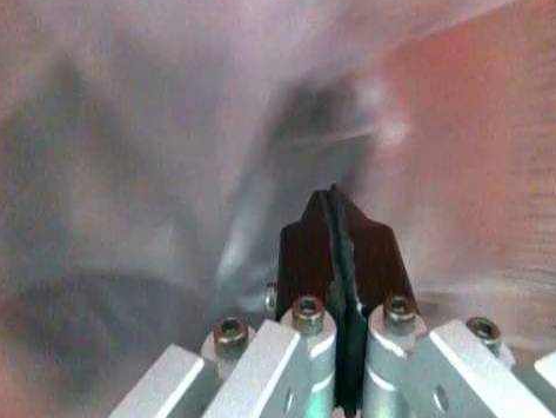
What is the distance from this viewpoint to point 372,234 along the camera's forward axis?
0.383 feet

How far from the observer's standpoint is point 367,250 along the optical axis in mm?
110

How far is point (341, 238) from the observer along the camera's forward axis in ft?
0.38

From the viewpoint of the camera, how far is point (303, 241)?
4.66 inches

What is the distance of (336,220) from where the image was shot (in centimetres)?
12.4
